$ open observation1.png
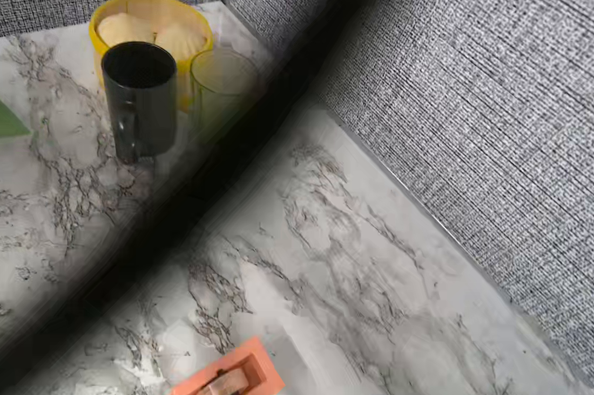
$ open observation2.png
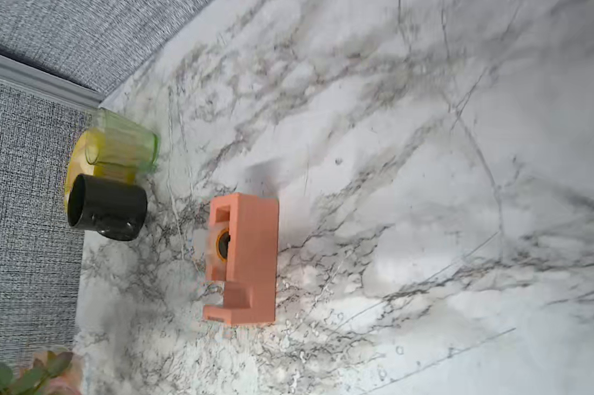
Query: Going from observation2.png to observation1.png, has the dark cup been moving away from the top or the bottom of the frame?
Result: the bottom
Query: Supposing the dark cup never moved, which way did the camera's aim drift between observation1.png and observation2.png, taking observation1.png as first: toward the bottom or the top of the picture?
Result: the top
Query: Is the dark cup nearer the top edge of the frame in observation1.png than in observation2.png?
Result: yes
